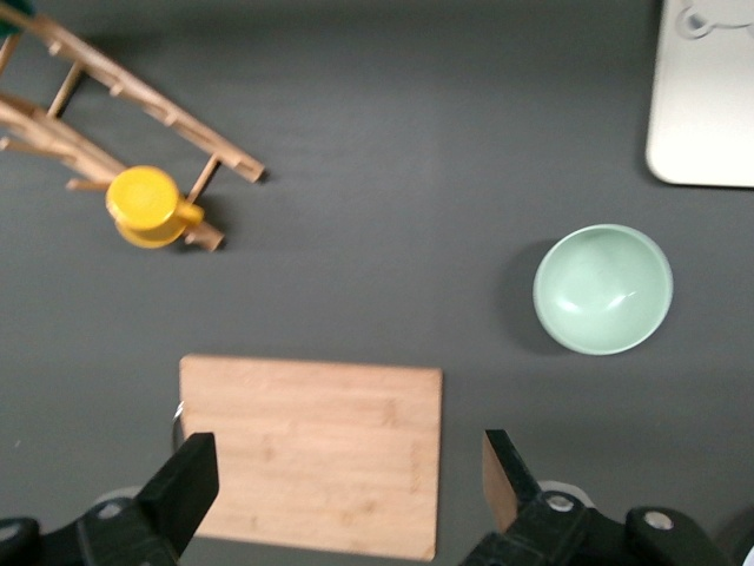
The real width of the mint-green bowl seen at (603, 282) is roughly 135 millimetres.
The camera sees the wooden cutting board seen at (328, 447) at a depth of 566 millimetres.
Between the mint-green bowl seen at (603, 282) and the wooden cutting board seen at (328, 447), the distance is 381 millimetres.
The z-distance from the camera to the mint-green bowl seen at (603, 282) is 514 millimetres.
